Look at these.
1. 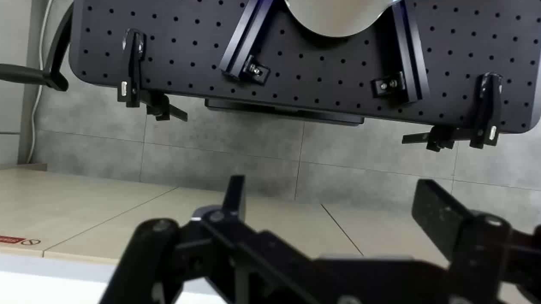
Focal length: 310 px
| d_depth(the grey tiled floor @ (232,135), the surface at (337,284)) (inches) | 45.3 |
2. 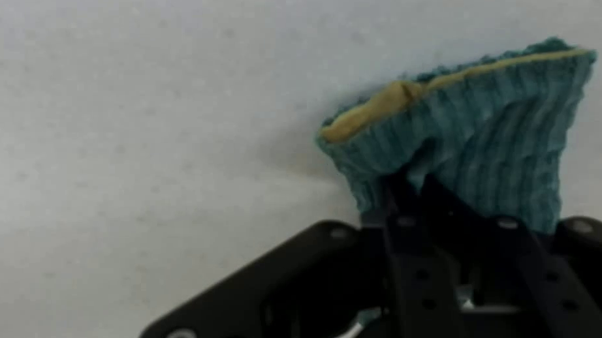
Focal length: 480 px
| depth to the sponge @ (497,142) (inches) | 5.6 |
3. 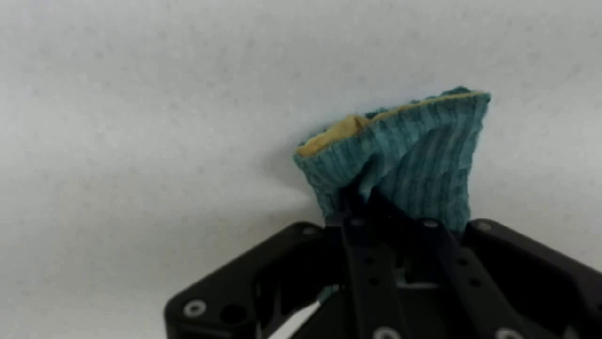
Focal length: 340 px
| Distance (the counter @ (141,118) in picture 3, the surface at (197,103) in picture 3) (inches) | 1.1 |
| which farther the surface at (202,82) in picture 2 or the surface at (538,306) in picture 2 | surface at (202,82) in picture 2 |
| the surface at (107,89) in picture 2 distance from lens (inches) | 6.3 |
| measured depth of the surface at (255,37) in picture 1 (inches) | 15.7 |
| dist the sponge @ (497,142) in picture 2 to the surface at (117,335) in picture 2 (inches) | 7.3 |
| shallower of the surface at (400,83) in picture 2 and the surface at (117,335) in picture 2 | surface at (400,83) in picture 2 |
